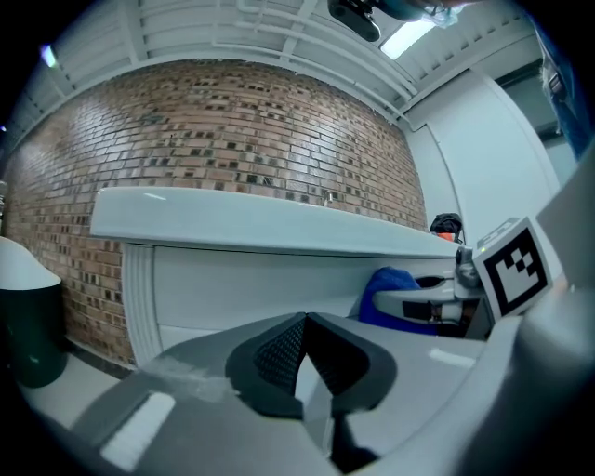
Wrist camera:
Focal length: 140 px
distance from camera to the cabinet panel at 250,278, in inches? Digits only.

5.9

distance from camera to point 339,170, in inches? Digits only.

32.1

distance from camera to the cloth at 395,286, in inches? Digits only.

6.0

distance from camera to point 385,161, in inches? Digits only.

40.4

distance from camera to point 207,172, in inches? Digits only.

21.5

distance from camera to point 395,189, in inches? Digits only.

40.3

